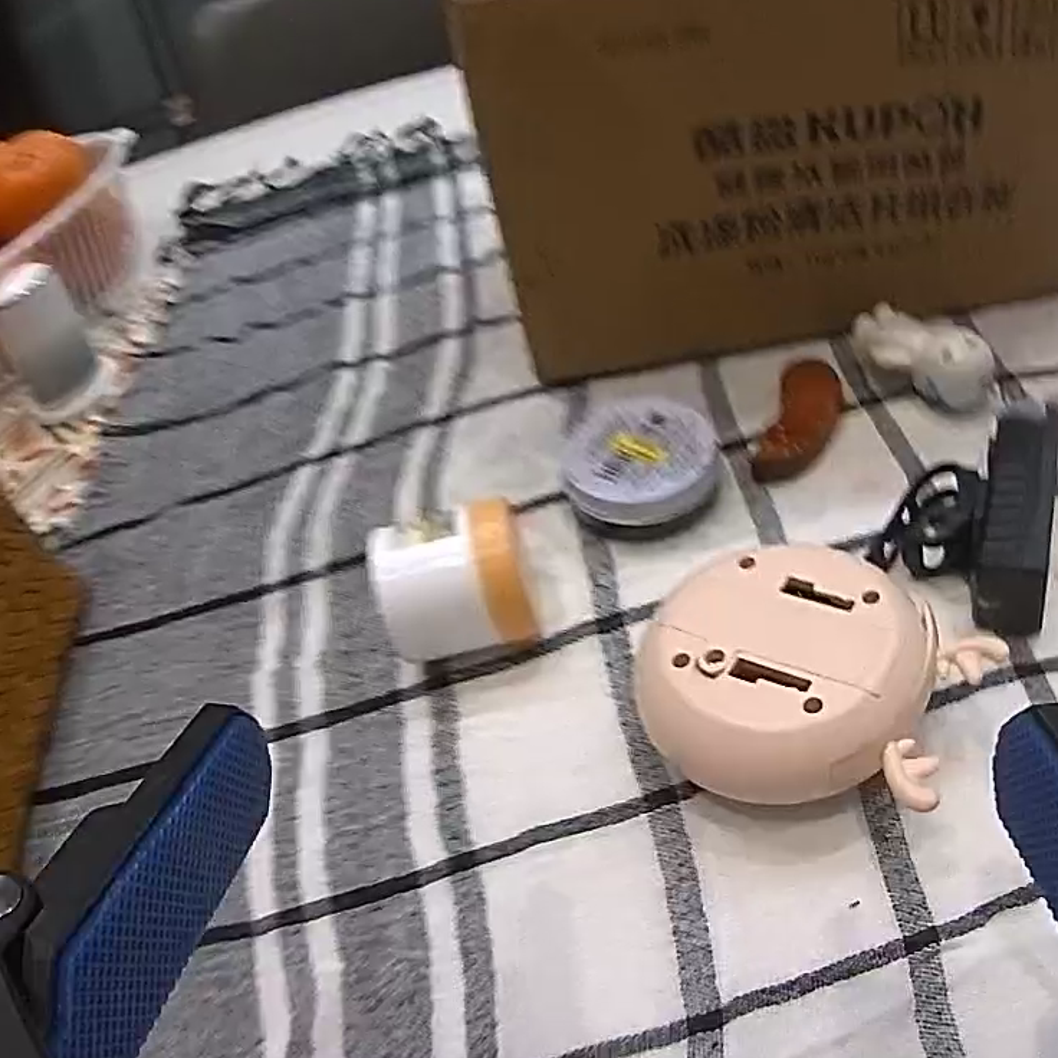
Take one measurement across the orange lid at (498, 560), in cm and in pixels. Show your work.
Actual size ≈ 3.9 cm
Endpoints: (486, 500), (515, 644)
Size in the image = √((515 − 486)² + (644 − 500)²) = 147 px
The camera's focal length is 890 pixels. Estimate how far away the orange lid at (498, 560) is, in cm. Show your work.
Distance from the camera = focal length × actual size ÷ size in the image = 890 × 3.9 ÷ 147 = 23.6 cm
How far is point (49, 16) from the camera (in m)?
1.277
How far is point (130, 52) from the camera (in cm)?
137.8
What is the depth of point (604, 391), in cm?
32.9
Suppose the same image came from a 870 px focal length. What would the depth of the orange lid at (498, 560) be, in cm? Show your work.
Distance from the camera = focal length × actual size ÷ size in the image = 870 × 3.9 ÷ 147 = 23.1 cm
